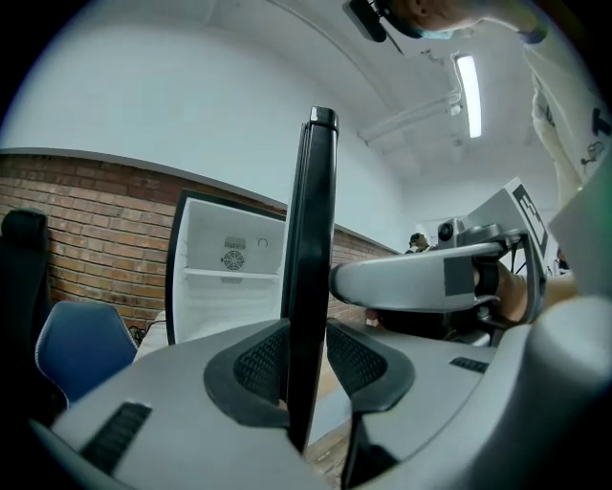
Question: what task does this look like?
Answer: Opening or closing a small fridge door

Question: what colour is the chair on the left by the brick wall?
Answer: The chair seat is blue, with a darker one partly visible beside it.

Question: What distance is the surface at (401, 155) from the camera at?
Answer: 2.09 meters.

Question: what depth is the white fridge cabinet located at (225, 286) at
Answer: 0.55 meters.

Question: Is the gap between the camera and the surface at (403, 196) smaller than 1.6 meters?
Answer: No.

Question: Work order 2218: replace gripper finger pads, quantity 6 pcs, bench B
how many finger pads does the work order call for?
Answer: It calls for 6 pcs.

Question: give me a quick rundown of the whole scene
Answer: Fisheye wrist view of a gripper with dark textured fingers at the edge of an open fridge door, with the white fridge interior behind it. There's a brick and white wall at the back, a blue chair on the left, and another gripper-like device with someone's hand on the right. A person is partly visible at the top right, and a long ceiling light is on.

